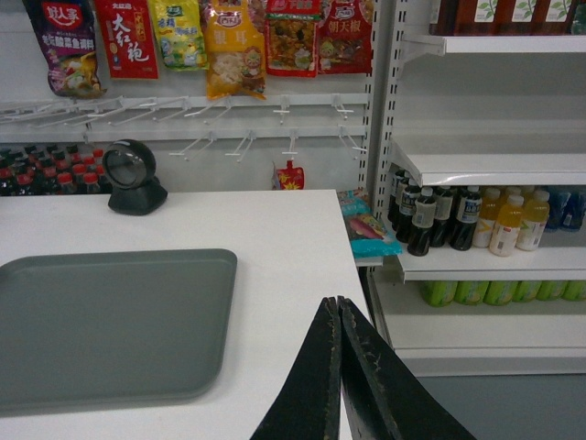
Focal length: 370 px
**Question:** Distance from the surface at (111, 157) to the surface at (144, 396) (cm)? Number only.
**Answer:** 47.0

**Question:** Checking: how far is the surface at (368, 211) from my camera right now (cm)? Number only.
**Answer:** 113.5

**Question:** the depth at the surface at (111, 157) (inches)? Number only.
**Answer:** 26.3

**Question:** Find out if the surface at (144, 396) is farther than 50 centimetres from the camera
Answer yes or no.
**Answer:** No.

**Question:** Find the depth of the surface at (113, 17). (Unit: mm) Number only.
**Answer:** 953

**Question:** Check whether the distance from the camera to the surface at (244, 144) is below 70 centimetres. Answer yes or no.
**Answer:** No.

